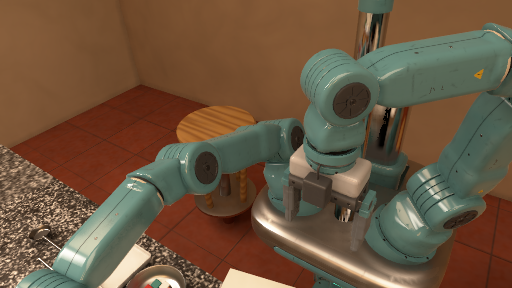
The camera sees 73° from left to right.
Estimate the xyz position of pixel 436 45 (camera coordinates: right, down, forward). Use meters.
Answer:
(0.199, -0.109, 0.380)

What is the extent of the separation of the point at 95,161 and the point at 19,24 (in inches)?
47.79

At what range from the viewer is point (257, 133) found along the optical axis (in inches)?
29.31

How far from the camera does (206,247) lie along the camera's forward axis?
1963 millimetres

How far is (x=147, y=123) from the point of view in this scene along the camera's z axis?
3111 mm

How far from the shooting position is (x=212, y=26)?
2.800 metres

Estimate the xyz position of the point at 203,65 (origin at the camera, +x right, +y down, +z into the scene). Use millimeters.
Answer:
(-470, -703, 3089)

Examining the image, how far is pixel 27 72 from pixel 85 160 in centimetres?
90.2

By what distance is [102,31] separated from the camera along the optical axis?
3254 millimetres

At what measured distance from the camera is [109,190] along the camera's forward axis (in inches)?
94.34

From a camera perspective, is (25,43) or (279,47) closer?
(279,47)

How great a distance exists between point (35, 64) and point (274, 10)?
202.3cm

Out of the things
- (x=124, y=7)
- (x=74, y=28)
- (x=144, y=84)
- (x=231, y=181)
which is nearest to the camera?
(x=231, y=181)

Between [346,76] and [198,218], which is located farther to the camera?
[198,218]

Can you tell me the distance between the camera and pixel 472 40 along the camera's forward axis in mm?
384

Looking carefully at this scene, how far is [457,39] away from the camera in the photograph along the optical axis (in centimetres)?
38.9

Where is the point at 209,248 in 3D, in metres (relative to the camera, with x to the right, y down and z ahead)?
(-0.264, 0.593, 1.957)

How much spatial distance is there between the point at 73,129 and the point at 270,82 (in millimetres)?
1816

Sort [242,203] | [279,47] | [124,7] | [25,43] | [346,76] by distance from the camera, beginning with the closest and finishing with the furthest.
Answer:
[346,76] < [242,203] < [279,47] < [25,43] < [124,7]

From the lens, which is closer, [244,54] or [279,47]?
[279,47]

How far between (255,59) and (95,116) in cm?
165.7

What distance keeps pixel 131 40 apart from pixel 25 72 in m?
1.037

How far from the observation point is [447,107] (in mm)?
2076
